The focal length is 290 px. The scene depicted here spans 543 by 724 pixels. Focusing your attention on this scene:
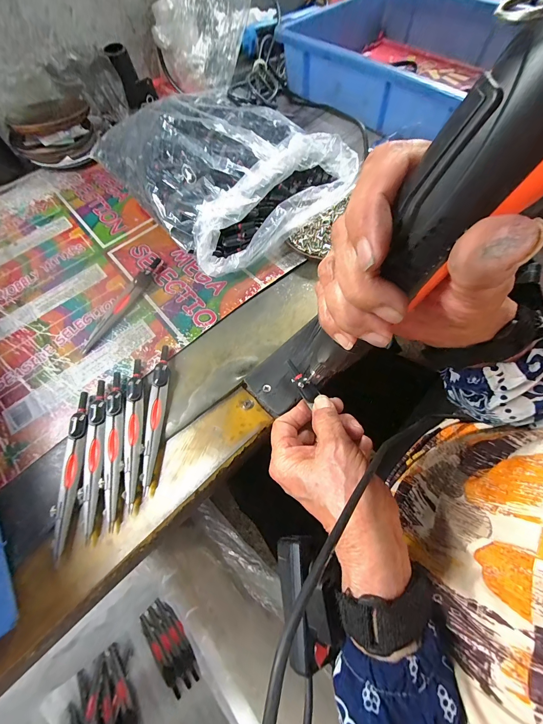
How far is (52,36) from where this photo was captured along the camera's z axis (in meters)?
0.43

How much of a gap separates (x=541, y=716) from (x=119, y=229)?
20.36 inches

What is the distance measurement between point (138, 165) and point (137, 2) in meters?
0.38

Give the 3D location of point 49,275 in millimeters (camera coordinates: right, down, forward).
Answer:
(-268, -105, 352)

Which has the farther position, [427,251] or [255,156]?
[255,156]

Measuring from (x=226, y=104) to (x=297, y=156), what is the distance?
6.24 inches

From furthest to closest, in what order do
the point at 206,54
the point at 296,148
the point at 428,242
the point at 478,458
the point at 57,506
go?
1. the point at 206,54
2. the point at 296,148
3. the point at 478,458
4. the point at 57,506
5. the point at 428,242

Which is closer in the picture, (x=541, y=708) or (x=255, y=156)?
(x=541, y=708)

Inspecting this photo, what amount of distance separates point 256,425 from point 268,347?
8.0 centimetres

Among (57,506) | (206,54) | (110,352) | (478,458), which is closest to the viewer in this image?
(57,506)

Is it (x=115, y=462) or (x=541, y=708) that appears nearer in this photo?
(x=541, y=708)

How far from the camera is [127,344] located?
0.30m

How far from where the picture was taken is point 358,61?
38.6 cm

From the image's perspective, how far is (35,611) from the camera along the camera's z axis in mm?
202

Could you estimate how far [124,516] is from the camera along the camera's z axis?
227 millimetres

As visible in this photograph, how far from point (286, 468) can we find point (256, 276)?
0.694 ft

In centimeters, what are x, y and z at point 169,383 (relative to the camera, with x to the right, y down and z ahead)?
(-9.6, 2.1, 27.5)

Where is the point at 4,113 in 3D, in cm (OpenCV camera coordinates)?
(-40.3, -37.5, 44.0)

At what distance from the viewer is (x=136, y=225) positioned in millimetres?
381

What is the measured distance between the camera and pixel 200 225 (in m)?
0.29

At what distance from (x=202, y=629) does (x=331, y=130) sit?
674 mm

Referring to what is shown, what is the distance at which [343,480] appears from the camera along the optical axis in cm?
18.2

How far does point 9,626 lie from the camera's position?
191mm
